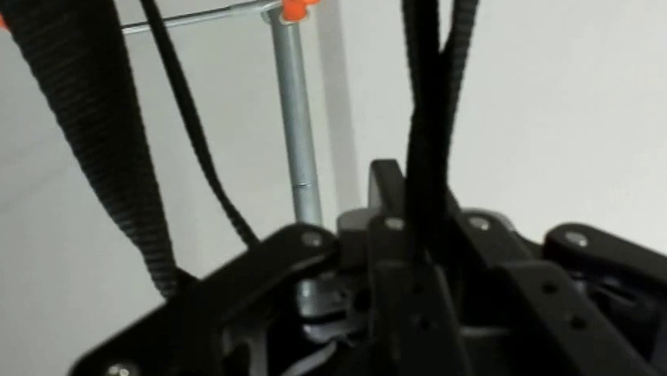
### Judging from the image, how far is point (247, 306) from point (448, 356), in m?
0.036 meters

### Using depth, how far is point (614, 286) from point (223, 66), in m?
0.698 meters

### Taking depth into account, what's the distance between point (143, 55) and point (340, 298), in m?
0.760 meters

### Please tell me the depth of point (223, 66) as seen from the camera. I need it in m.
0.762 meters

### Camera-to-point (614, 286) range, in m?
0.118 meters

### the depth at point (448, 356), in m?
0.083 meters

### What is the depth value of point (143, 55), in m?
0.804 meters

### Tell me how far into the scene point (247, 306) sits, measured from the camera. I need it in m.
0.103 meters

